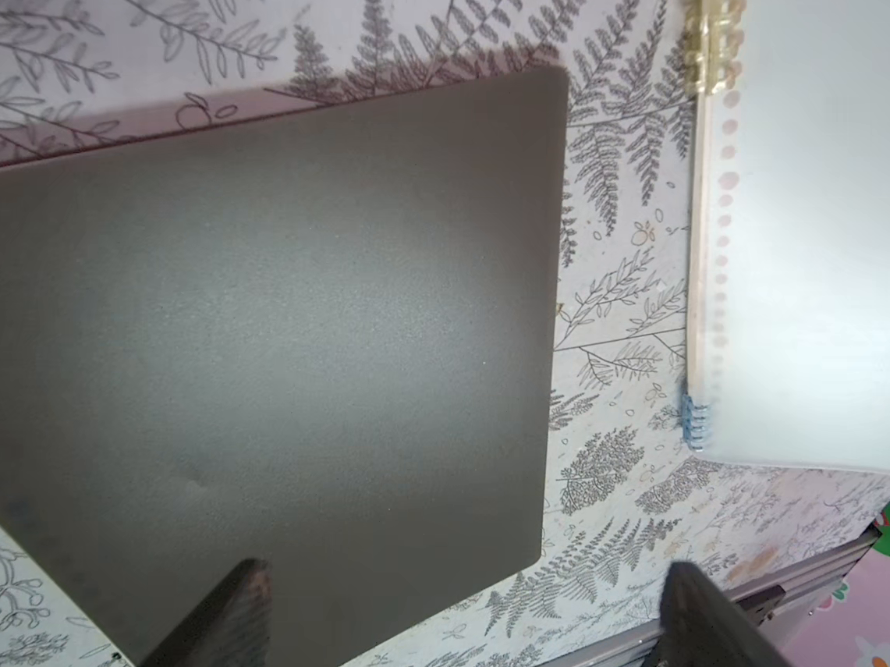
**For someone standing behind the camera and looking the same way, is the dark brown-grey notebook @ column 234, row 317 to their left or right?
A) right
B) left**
B)

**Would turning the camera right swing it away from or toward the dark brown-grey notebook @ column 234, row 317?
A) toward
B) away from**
B)

